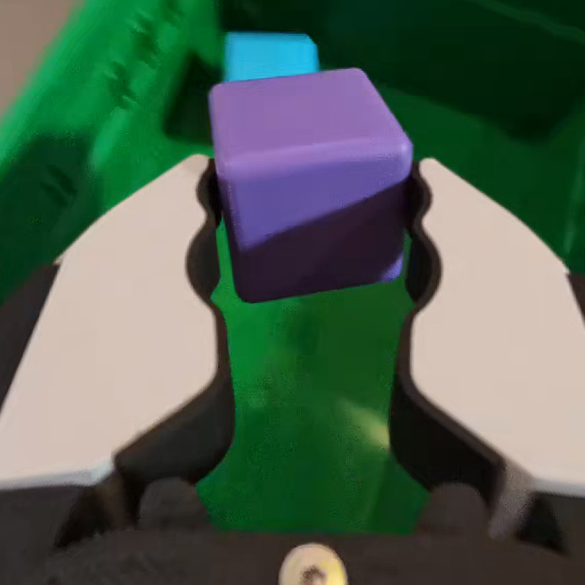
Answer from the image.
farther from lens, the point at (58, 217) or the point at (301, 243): The point at (58, 217)
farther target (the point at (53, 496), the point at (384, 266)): The point at (384, 266)
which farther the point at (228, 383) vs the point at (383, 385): The point at (383, 385)
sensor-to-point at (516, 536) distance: 7.2 centimeters
